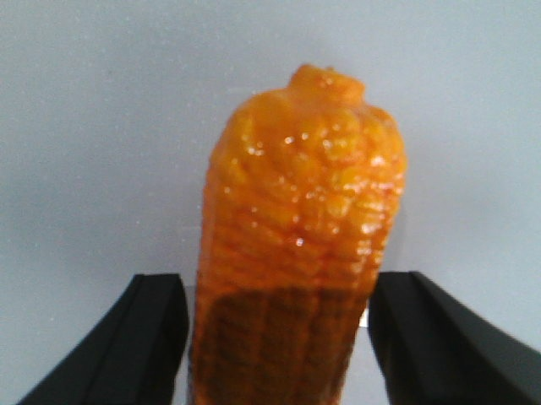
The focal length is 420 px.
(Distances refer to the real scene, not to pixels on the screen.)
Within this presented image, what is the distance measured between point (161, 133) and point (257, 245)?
5.8 centimetres

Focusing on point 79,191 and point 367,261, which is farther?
point 79,191

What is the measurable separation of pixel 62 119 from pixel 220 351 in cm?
8.3

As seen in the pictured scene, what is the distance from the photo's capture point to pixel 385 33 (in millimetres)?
118

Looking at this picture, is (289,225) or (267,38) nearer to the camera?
(289,225)

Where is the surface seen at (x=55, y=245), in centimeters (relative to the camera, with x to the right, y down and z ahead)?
(-6.8, 1.7, 13.4)

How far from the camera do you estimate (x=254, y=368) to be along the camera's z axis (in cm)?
9.3

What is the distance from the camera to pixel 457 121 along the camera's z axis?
0.122 m

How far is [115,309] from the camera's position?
0.093 m

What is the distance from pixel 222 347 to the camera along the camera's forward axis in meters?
0.095

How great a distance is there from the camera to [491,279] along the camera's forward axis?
0.428 feet

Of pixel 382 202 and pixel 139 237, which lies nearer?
pixel 382 202

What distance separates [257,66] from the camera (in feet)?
0.397

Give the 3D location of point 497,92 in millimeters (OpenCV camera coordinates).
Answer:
(66, -29, 120)

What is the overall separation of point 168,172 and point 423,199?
78 millimetres

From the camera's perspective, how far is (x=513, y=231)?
0.418 feet

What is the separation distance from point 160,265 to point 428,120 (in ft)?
0.307

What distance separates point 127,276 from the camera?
13.5 cm

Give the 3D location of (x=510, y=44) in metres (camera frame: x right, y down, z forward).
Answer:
(0.068, -0.042, 0.117)

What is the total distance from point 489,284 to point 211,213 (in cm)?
9.4

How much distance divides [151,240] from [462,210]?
9.6cm
